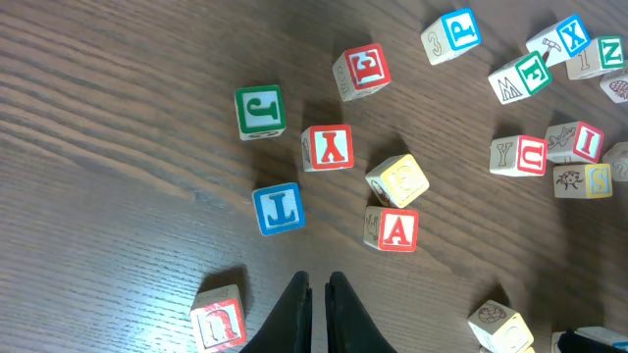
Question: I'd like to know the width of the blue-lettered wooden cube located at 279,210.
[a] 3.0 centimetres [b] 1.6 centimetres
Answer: a

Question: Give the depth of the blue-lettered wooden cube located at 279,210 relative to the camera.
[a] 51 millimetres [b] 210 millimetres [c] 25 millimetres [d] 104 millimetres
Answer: b

